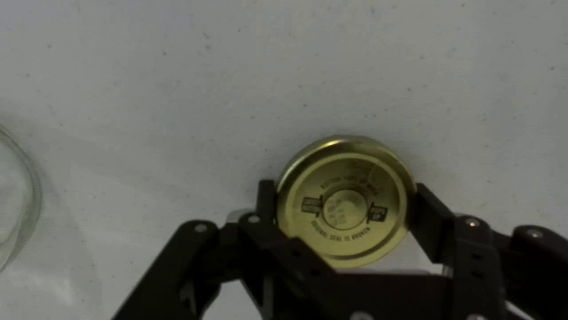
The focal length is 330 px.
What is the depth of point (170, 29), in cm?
14.0
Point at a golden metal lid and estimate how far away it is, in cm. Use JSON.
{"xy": [346, 204], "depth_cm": 14.5}
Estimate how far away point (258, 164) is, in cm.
16.4
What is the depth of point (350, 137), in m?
0.142
